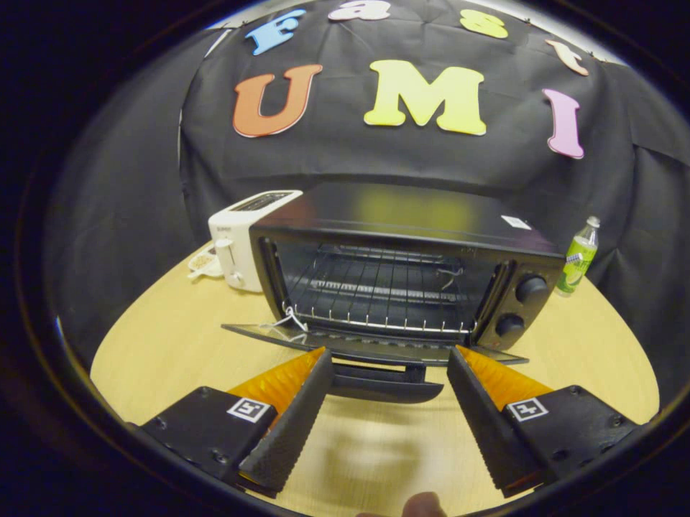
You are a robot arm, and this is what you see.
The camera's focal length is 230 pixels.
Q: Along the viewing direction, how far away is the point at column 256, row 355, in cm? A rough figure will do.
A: 30 cm.
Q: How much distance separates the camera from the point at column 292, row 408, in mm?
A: 79 mm.
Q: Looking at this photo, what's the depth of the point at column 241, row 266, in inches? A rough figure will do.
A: 15 in.
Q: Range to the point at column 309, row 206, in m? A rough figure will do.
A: 0.30 m.
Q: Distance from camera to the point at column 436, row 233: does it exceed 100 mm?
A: Yes.
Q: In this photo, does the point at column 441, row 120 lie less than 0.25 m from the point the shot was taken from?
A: No.
